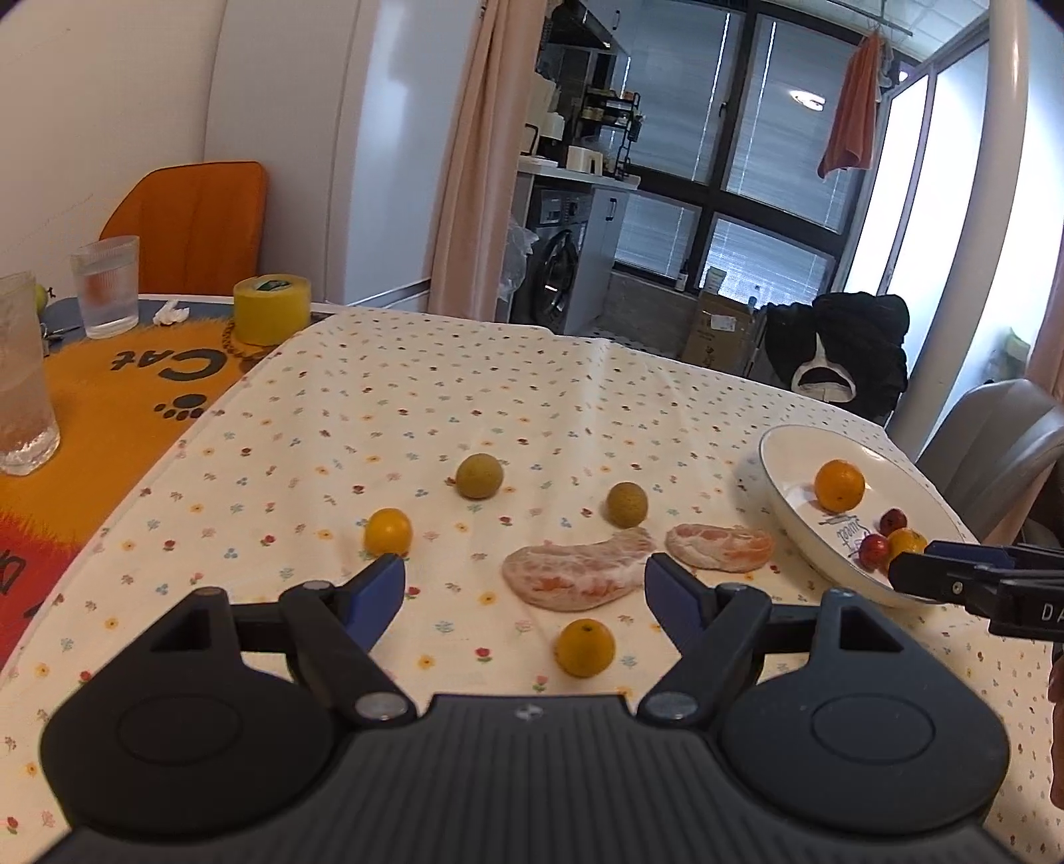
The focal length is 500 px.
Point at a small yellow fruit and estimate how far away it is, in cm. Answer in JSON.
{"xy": [626, 502], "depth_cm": 28.5}
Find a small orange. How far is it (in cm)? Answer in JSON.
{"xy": [840, 481], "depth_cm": 32.2}
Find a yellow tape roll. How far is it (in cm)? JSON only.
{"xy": [271, 307], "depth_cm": 39.9}
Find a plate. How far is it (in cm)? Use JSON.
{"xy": [792, 454], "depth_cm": 36.4}
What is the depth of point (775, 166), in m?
2.155
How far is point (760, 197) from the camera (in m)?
2.272
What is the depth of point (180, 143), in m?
0.797
